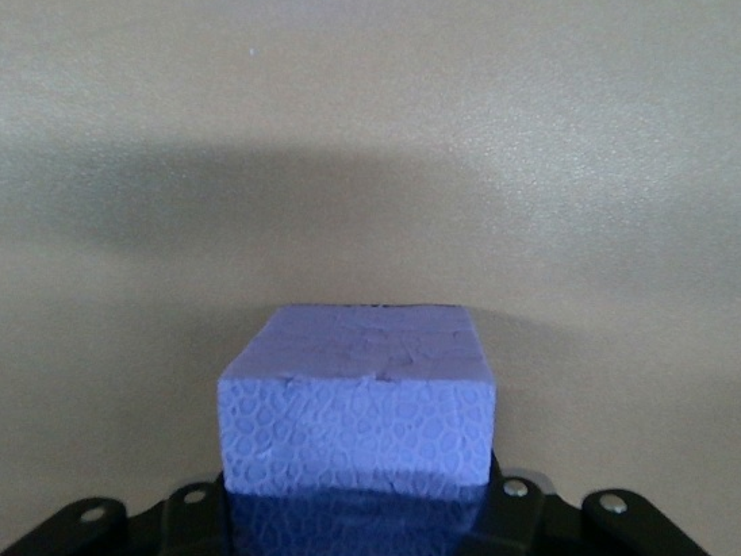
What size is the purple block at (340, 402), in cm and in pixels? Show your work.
Actual span ~ 5.8 cm
Opposite edges: (219, 402), (494, 402)
Apparent span = 494 - 219 = 275 px
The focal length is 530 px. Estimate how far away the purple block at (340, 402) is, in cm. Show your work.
Distance from the camera = focal length * actual span / apparent span = 530 * 5.8 / 275 = 11.2 cm
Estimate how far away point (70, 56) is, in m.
0.157
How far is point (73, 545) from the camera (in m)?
0.095
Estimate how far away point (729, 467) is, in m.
0.176
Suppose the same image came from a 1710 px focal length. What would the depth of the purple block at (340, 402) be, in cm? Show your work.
Distance from the camera = focal length * actual span / apparent span = 1710 * 5.8 / 275 = 36.1 cm
